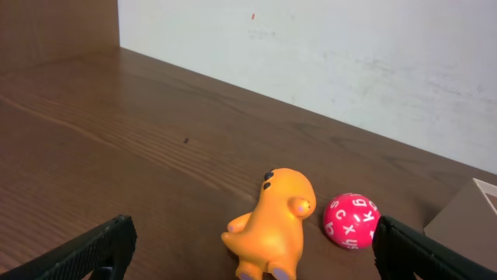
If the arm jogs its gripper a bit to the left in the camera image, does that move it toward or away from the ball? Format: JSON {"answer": "away from"}
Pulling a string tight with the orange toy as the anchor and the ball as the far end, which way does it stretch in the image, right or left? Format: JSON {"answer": "right"}
